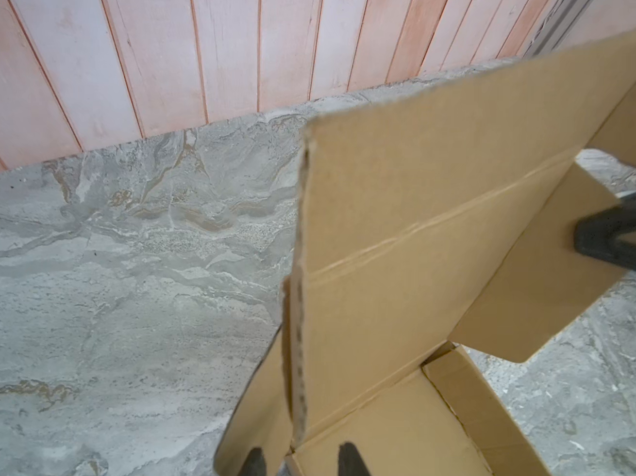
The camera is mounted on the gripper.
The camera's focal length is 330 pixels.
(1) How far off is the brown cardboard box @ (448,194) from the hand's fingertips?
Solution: about 8.6 centimetres
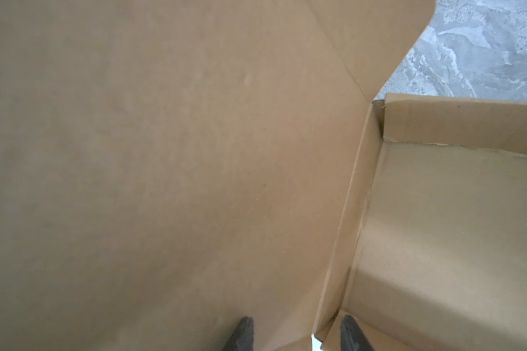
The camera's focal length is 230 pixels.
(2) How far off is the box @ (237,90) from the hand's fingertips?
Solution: about 8.6 centimetres
